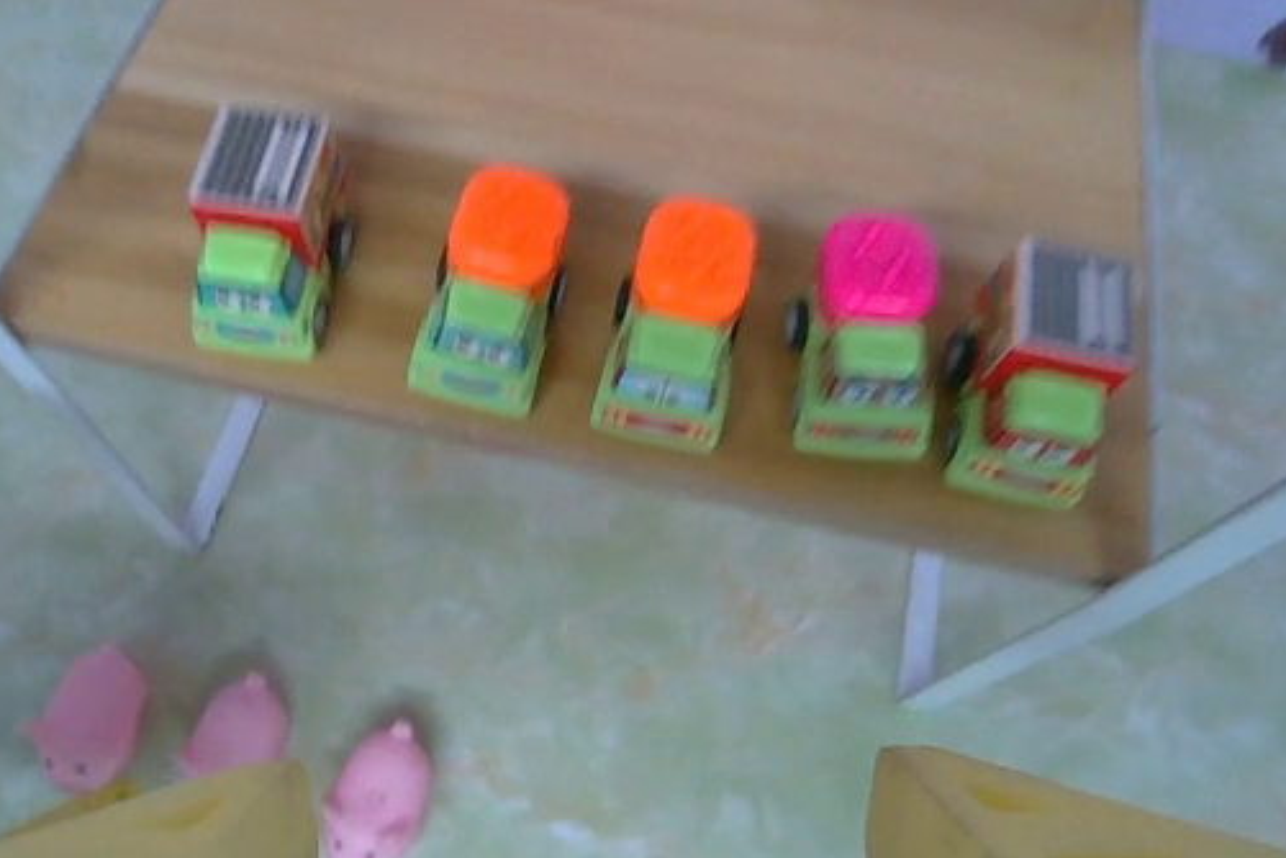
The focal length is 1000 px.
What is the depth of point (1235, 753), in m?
0.366
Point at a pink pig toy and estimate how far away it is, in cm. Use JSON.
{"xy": [376, 805], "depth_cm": 32.8}
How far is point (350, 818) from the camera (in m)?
0.326
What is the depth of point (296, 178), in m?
0.225
